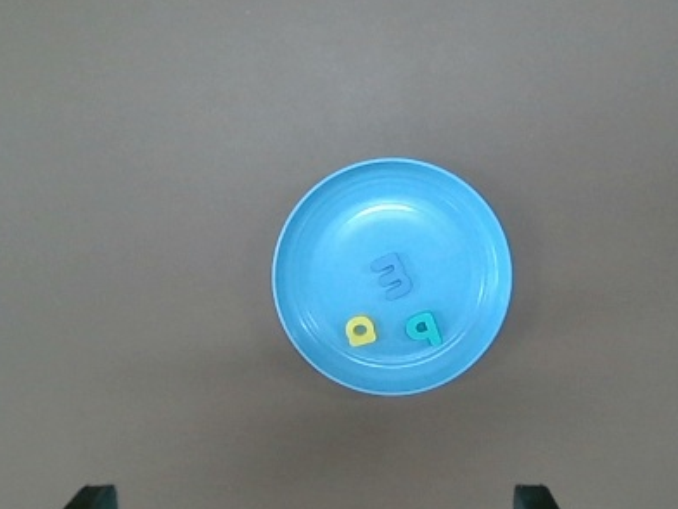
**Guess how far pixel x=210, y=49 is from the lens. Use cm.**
I'd say 56.2 centimetres.

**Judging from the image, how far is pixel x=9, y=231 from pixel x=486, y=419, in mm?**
I'd say 446 millimetres.

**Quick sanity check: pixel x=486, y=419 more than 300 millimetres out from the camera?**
yes

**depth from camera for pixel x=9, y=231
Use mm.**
Estimated at 584 millimetres.

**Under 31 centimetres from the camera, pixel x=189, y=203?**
no

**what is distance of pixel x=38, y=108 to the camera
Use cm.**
Looks like 57.2 centimetres.

